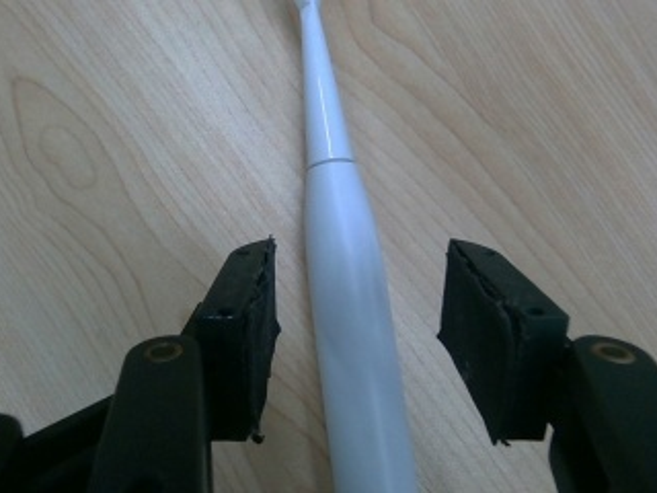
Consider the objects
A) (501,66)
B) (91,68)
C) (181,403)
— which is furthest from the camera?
(501,66)

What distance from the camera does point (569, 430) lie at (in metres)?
0.066

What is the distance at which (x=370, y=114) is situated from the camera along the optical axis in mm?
165

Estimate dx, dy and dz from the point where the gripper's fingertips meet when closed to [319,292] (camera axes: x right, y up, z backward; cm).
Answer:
(-1.0, -0.7, -1.7)

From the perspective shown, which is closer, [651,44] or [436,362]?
[436,362]

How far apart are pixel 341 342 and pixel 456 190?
0.078 m

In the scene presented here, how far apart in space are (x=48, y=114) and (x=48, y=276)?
2.16 inches

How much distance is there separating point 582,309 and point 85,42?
203 millimetres

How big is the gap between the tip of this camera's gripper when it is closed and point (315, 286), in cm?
2.3

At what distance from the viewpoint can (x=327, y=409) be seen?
12.5 cm

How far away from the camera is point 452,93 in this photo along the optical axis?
6.71 inches

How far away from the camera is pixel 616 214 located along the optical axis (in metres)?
0.174

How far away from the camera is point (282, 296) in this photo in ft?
0.500

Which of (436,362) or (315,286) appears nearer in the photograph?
(315,286)

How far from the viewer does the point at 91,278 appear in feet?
0.472

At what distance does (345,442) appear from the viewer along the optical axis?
0.116m

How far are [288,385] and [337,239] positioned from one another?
0.055 metres

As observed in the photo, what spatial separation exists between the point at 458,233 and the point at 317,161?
6.0cm

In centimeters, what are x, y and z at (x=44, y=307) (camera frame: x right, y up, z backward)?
(-9.1, -1.9, -14.1)

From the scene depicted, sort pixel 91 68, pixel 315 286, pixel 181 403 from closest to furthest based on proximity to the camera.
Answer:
pixel 181 403 → pixel 315 286 → pixel 91 68

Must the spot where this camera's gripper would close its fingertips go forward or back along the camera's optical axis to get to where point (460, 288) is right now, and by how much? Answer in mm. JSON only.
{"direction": "back", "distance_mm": 23}

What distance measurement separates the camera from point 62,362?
0.140 meters

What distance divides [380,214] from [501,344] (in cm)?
9.3

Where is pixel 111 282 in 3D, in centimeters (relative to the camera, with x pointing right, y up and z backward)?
(-7.1, -1.2, -14.5)

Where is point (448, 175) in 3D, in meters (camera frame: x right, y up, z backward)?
(0.045, 0.026, -0.166)

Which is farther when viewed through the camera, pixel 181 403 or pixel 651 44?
pixel 651 44

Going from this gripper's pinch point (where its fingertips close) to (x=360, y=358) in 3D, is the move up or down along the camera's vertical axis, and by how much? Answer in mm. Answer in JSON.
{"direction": "down", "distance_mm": 23}
